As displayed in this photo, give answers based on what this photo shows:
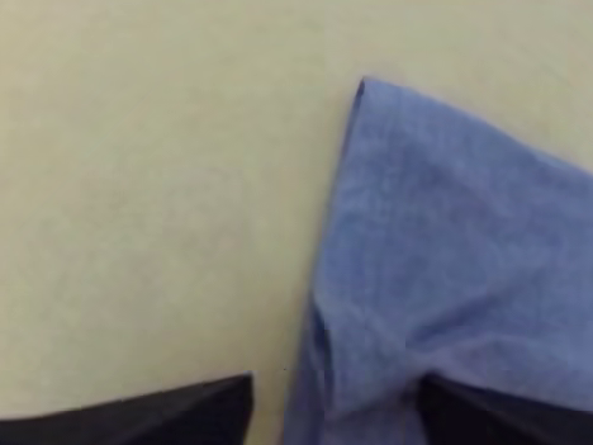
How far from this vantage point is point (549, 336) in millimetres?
151

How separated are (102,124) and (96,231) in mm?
44

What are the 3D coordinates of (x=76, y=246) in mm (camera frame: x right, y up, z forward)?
(-79, -7, 142)

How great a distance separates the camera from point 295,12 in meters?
0.191

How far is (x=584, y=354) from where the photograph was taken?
0.152 meters

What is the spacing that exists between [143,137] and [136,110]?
0.013 meters

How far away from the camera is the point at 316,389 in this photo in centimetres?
13.6

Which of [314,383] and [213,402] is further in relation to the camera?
[314,383]

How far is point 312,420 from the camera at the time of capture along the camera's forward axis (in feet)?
0.440

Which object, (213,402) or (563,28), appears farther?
(563,28)

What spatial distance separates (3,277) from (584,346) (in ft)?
0.778

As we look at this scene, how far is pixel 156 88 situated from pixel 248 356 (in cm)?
11.1

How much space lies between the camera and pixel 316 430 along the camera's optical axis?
0.436 feet

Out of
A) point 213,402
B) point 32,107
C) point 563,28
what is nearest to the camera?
point 213,402

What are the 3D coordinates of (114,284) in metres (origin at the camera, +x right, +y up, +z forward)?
(-0.063, -0.020, 0.140)

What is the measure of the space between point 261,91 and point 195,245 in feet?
0.225

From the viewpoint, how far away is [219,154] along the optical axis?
0.162m

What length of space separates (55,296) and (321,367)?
0.096 m

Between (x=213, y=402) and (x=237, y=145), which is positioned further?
(x=237, y=145)

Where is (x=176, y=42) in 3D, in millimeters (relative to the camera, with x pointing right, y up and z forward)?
(-53, 80, 176)

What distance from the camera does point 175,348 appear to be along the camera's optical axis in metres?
0.137

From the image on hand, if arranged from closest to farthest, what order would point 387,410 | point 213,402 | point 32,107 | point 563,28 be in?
point 213,402, point 387,410, point 32,107, point 563,28

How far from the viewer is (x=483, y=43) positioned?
206 mm
